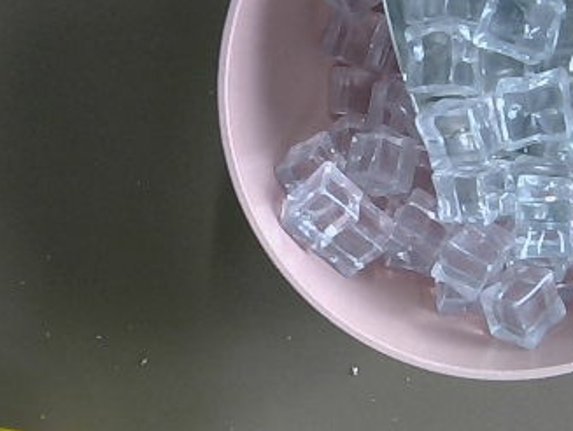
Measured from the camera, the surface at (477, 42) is 27.9 centimeters away.
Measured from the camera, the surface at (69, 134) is 37.3 centimeters away.
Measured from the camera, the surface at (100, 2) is 36.6 centimeters away.
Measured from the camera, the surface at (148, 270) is 37.8 centimeters away.
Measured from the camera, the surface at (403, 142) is 31.5 centimeters away.
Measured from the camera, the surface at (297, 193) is 31.1 centimeters away.
